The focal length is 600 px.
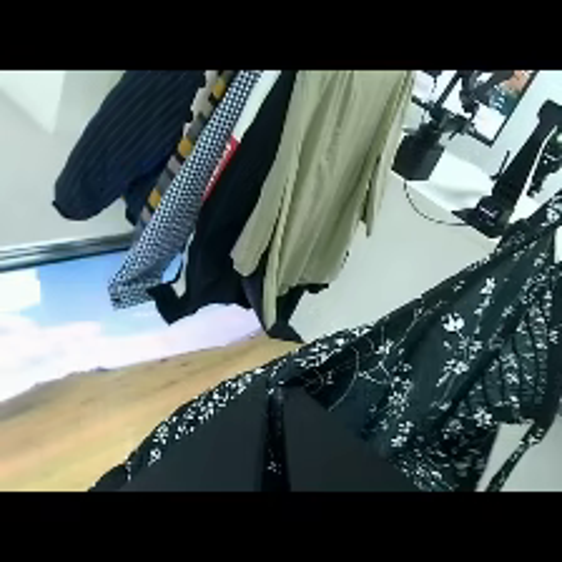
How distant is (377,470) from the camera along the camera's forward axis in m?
0.108

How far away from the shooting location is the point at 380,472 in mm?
107
